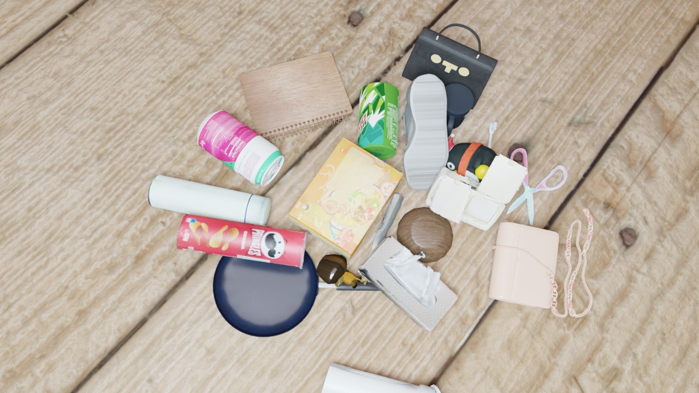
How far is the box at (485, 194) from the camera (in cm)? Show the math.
Edges: (495, 156), (457, 223)
Real span across the view ≈ 14.5 cm
Span in the image = √((495 − 457)² + (223 − 156)²) = 77 px
Focal length ≈ 500 px
Distance from the camera = focal length × real span / span in the image = 500 × 14.5 / 77 = 94.2 cm
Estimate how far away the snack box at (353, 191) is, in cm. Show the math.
Edges: (374, 156), (318, 238)
Real span across the view ≈ 19.8 cm
Span in the image = √((374 − 318)² + (238 − 156)²) = 99 px
Distance from the camera = focal length × real span / span in the image = 500 × 19.8 / 99 = 100.0 cm
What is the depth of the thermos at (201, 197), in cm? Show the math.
Edges: (148, 189), (269, 213)
Real span across the view ≈ 24.3 cm
Span in the image = √((269 − 148)² + (213 − 189)²) = 123 px
Distance from the camera = focal length × real span / span in the image = 500 × 24.3 / 123 = 98.8 cm
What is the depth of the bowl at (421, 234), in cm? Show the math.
Edges: (404, 214), (447, 252)
Real span across the view ≈ 11.6 cm
Span in the image = √((447 − 404)² + (252 − 214)²) = 57 px
Distance from the camera = focal length × real span / span in the image = 500 × 11.6 / 57 = 101.8 cm
